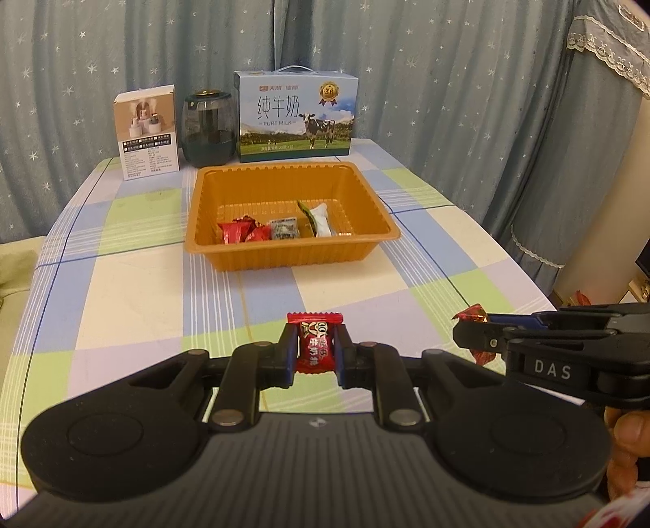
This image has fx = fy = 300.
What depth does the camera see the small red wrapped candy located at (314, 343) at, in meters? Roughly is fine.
The camera is separated from the small red wrapped candy located at (314, 343) by 0.15m.

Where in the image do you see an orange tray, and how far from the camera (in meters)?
(284, 256), 0.39m

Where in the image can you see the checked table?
(130, 293)

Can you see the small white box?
yes

